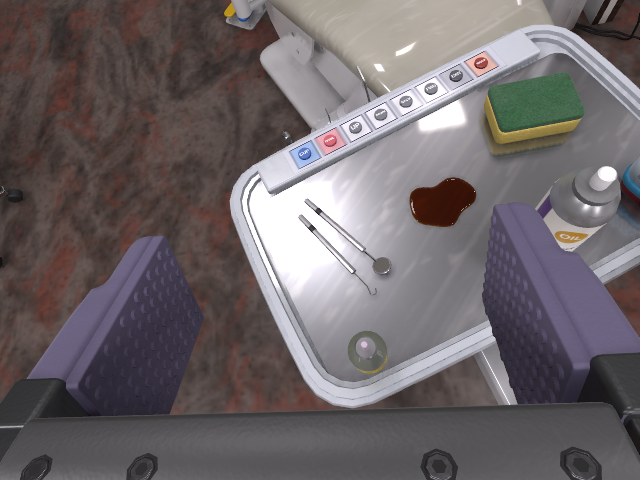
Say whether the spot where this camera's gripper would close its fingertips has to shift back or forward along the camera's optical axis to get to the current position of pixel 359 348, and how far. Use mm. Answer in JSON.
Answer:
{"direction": "forward", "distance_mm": 247}

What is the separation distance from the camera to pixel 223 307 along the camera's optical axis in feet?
4.089

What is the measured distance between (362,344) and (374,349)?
0.079 feet

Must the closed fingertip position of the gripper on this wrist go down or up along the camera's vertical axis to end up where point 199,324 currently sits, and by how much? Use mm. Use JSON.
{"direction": "down", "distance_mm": 20}

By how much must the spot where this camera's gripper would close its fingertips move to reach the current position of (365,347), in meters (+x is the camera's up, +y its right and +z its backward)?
(-0.083, 0.036, -0.226)

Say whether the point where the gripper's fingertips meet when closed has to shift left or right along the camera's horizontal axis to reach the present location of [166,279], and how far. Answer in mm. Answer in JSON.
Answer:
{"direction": "left", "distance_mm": 48}

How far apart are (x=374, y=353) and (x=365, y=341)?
2.4 centimetres

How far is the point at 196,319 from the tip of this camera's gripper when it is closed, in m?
0.049

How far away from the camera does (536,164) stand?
49.3 cm

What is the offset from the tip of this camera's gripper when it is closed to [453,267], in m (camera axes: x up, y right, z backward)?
(-0.022, 0.146, -0.334)

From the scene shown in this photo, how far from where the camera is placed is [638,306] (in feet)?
3.501

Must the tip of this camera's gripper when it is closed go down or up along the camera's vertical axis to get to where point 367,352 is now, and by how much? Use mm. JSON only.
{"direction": "down", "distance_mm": 93}

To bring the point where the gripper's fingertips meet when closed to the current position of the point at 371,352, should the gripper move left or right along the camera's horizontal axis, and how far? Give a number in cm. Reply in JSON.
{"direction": "right", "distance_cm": 4.4}

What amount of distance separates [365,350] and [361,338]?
12 millimetres

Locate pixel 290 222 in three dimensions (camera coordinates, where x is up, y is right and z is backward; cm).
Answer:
(2.2, -3.7, -51.7)

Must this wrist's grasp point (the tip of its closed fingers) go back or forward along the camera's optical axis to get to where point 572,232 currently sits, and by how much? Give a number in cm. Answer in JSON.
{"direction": "forward", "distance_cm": 22.0}

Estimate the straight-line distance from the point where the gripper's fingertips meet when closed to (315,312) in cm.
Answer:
34.9

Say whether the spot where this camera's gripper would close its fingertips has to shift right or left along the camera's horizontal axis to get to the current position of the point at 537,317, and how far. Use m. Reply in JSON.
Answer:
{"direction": "right", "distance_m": 0.042}

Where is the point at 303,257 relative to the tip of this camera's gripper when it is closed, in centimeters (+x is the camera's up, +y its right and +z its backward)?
(-1.2, -2.3, -36.7)

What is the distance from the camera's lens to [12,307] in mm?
1363
